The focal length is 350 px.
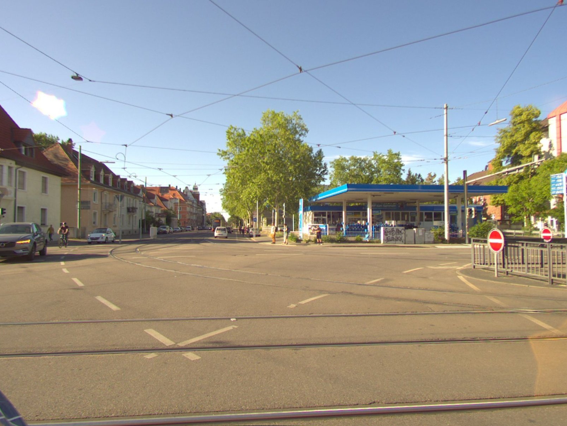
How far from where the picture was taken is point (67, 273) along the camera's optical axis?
36.8ft

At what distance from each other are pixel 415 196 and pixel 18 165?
124 feet

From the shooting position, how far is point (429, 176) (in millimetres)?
70714

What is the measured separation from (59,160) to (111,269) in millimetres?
45614

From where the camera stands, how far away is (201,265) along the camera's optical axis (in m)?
14.2

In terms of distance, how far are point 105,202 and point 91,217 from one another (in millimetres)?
6175

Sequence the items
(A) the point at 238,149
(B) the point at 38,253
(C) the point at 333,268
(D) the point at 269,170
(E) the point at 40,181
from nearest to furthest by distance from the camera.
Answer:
1. (C) the point at 333,268
2. (B) the point at 38,253
3. (E) the point at 40,181
4. (D) the point at 269,170
5. (A) the point at 238,149

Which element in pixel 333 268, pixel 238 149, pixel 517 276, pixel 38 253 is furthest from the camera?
pixel 238 149

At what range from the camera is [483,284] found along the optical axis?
31.7ft

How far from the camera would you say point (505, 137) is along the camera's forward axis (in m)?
60.3

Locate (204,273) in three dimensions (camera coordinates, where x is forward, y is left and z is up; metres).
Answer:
(11.73, 2.66, -1.95)

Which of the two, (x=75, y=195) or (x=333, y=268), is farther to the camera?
(x=75, y=195)

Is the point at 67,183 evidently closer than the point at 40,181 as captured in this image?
No

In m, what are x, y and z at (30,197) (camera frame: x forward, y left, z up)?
(33.84, 25.07, 1.45)

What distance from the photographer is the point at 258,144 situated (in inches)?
1790

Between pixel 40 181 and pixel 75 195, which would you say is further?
pixel 75 195

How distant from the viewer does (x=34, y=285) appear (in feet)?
28.0

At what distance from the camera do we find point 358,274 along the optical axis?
11212 millimetres

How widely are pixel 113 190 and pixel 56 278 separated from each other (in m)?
55.7

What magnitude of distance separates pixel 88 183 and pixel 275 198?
2670 cm

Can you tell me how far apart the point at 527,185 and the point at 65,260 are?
173ft

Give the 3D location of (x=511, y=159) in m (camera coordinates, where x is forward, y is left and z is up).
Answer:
(58.07, -36.24, 8.21)

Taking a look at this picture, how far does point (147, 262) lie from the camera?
605 inches
